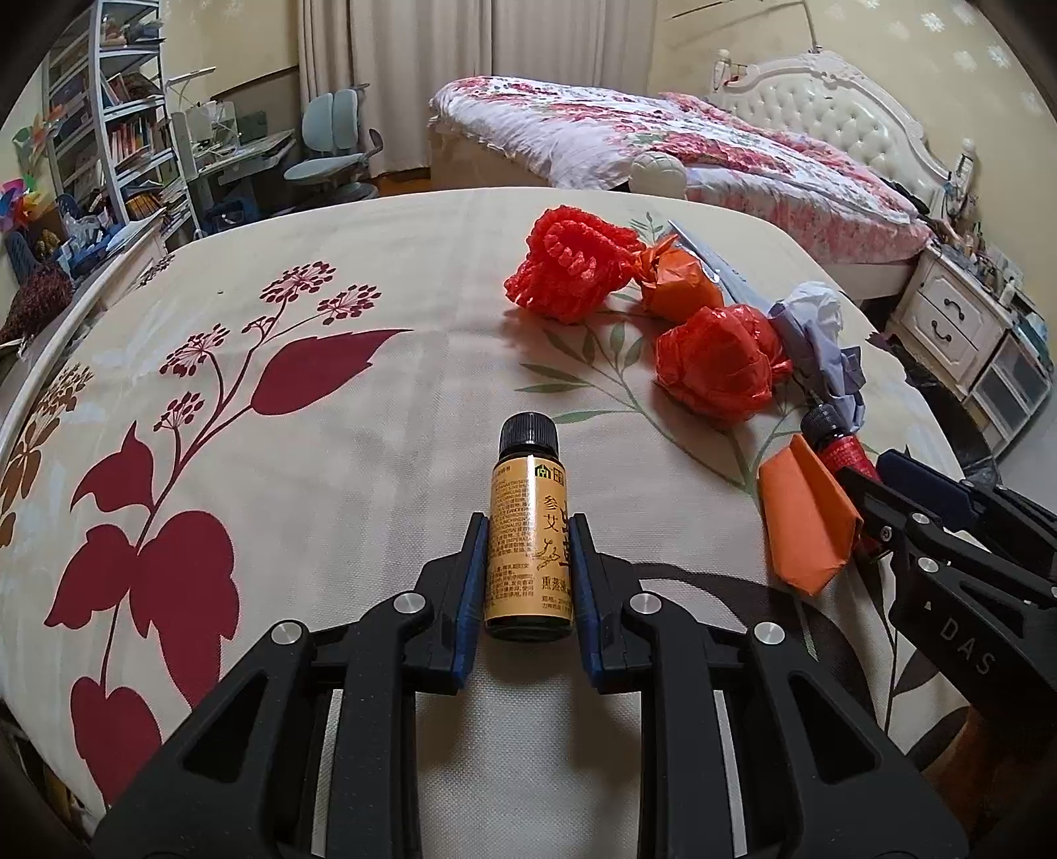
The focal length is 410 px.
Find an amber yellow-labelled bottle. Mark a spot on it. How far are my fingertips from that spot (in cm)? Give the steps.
Where the fingertips would meet: pixel (529, 533), depth ≈ 13.1 cm
Amber yellow-labelled bottle: pixel (526, 589), depth ≈ 9.4 cm
Forward = object depth - fingertip depth = 9.4 - 13.1 = -3.7 cm
Right of the fingertips ≈ -0.1 cm
Down from the fingertips ≈ 0.5 cm
Distance = √(forward² + right² + down²) = √((-3.7)² + (-0.1)² + 0.5²) = 3.7 cm
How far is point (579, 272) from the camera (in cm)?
14.9
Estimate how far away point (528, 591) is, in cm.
9.4
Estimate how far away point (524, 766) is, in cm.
8.0
